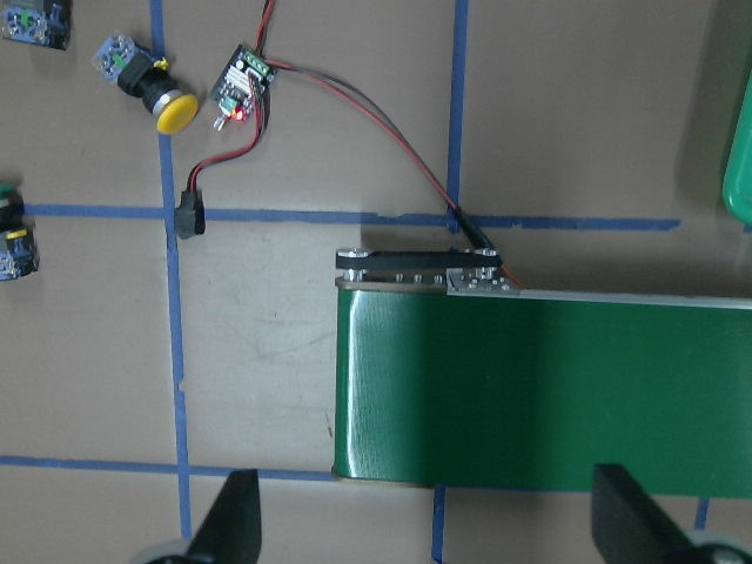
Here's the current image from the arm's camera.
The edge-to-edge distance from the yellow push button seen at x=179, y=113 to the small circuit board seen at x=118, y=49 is 3.7 cm.
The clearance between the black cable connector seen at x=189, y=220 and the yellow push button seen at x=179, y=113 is 4.5 cm.
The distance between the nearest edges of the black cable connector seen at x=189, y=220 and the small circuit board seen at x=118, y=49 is 9.2 cm.
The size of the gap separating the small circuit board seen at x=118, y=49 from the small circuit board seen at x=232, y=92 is 4.6 cm.
